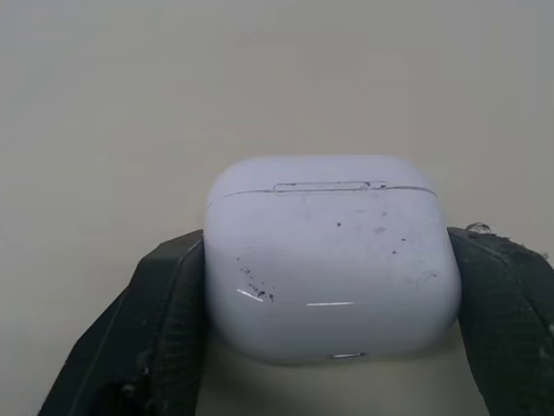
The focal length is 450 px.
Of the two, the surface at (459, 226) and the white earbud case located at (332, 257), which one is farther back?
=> The surface at (459, 226) is the farther one.
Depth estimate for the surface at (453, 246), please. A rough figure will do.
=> I'd say 88 millimetres.
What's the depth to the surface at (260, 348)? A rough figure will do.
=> The depth is 81 millimetres.
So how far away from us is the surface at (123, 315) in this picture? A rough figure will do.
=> Looks like 66 millimetres.
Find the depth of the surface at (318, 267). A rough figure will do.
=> Roughly 80 millimetres from the viewpoint.
